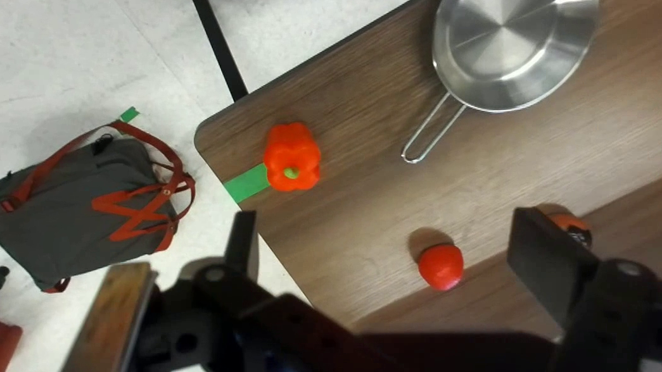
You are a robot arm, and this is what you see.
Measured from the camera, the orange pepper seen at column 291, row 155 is 14 in away.
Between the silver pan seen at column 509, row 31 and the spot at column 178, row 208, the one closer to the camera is the silver pan seen at column 509, row 31.
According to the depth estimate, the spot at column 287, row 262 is 19 in from the camera.
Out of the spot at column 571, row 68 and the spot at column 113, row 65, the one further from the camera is the spot at column 113, row 65.
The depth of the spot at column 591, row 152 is 18 in.
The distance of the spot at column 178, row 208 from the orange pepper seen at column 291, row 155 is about 35 in.
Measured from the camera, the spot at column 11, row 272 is 47 in away.
